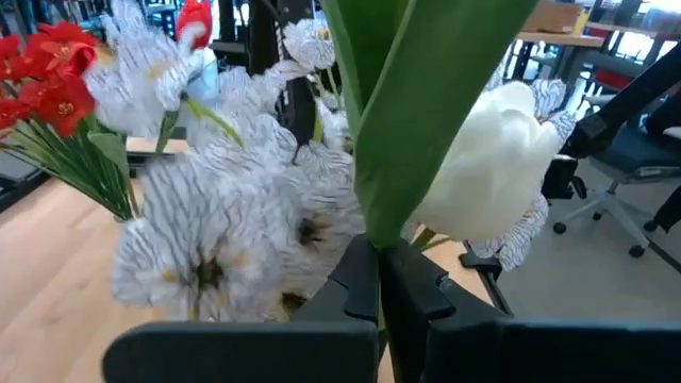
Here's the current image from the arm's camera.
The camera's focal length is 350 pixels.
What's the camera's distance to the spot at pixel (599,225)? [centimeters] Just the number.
227.3
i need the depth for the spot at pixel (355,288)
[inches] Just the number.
2.7
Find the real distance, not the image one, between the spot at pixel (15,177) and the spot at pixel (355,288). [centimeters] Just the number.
74.4
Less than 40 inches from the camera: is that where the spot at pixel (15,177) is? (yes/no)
Yes.
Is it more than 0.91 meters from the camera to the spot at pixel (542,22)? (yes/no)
Yes.
